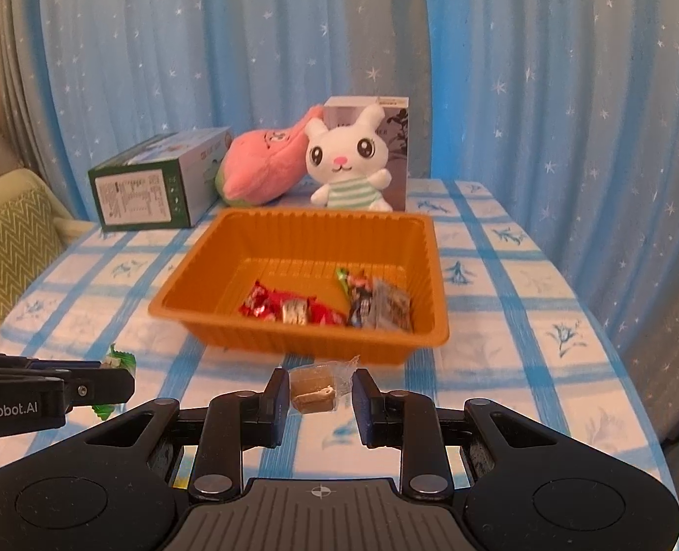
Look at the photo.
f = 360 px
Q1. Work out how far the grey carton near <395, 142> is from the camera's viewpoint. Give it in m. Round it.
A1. Roughly 0.55m

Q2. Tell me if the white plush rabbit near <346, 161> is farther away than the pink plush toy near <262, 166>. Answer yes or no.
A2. No

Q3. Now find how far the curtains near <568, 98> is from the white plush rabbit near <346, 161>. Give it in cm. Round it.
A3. Roughly 51cm

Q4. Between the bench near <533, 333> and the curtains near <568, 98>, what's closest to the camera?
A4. The bench

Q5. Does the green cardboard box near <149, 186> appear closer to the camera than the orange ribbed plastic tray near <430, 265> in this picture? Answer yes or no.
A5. No

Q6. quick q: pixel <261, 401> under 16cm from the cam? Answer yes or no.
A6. Yes

